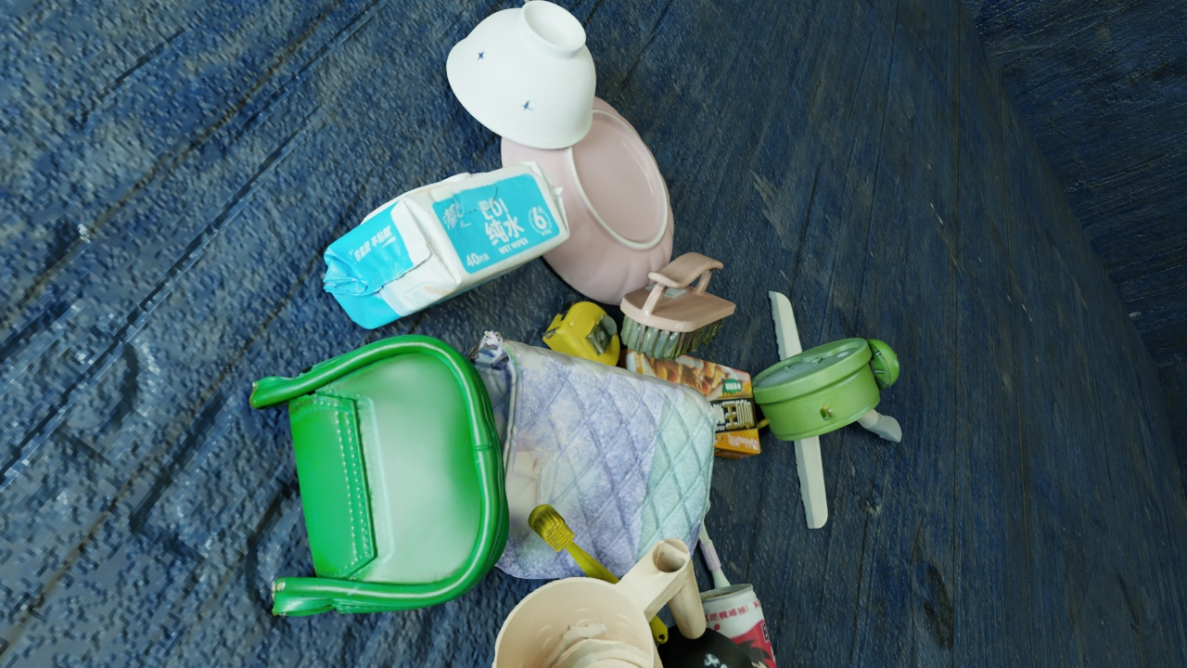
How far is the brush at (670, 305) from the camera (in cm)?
65.8
